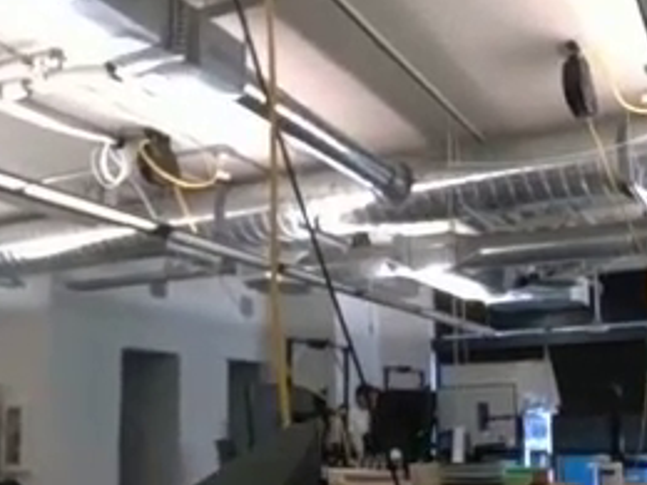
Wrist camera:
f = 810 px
> Estimate the distance between the camera and pixel x=33, y=58.
3.89 m
> Pixel x=33, y=58 from pixel x=459, y=88, distance?
2.02 m
> At what distance from the camera does pixel x=329, y=85 appear?
4.30 m
> Please tell me the depth of pixel x=576, y=11 as seen from the camera.
3.50 m
> Estimate the distance between the camera and pixel x=630, y=93.
4.04 m
> From where this photo was taken, how far away is pixel x=459, y=88?
4.24 m
> Taking depth into account, what's the distance between pixel x=329, y=85 and pixel x=576, y=11?
1.34 m
> What's the distance between pixel x=148, y=1 and pixel x=414, y=8?
1.11 m
